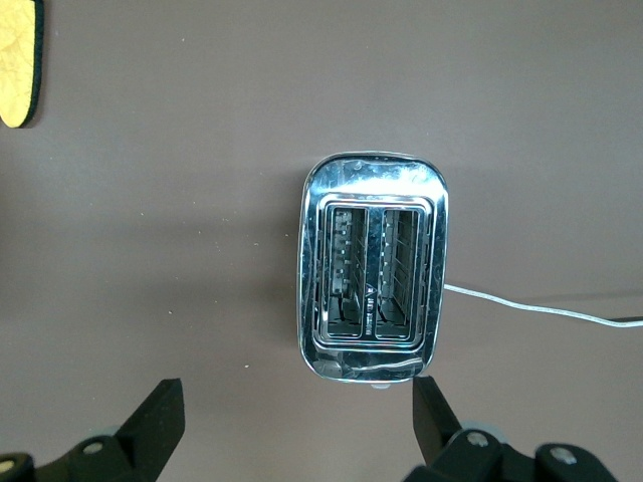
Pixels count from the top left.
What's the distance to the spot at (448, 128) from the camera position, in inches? The spot at (448, 128) sits about 22.0 inches away.
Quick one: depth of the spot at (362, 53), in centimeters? Approximately 54.5 centimeters.
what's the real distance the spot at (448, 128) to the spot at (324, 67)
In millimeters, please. I get 198 millimeters.
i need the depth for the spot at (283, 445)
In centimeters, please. Roughly 63.6 centimeters from the viewpoint.
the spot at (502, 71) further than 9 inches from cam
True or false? true
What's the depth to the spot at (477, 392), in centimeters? Its depth is about 61.9 centimeters.
